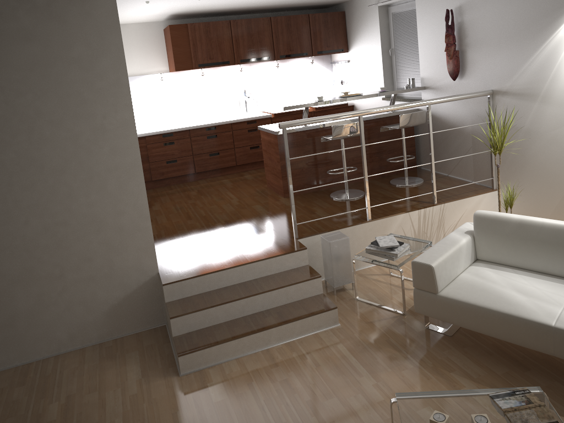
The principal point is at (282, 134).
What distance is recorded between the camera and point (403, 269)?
4478 millimetres

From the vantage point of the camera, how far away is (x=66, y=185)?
11.8ft

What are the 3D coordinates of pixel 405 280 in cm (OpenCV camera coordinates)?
(109, 129, 425)

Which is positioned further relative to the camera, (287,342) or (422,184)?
(422,184)

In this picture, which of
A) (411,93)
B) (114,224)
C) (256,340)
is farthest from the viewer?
(411,93)

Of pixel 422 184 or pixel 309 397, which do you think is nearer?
pixel 309 397

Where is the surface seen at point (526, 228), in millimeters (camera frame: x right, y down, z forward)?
(1716, 664, 3388)

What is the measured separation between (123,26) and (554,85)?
557 centimetres

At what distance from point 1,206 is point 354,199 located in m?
3.33

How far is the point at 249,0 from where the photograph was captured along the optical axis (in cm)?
600

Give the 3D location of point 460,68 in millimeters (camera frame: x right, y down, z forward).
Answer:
(1963, -728, 5296)

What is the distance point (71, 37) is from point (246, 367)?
8.65ft

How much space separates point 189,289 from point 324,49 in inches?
184

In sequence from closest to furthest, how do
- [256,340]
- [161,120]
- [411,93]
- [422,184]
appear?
1. [256,340]
2. [422,184]
3. [411,93]
4. [161,120]

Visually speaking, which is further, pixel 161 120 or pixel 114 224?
pixel 161 120

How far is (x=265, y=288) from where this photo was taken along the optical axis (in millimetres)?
3747

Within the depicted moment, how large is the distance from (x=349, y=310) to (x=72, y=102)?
8.77ft

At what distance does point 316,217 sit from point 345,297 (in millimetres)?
933

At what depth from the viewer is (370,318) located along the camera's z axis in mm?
3711

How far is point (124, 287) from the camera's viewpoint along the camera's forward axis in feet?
12.5

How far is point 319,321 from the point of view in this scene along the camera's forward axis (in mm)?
3607

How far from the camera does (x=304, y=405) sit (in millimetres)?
2866

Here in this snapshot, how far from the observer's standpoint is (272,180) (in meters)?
5.92
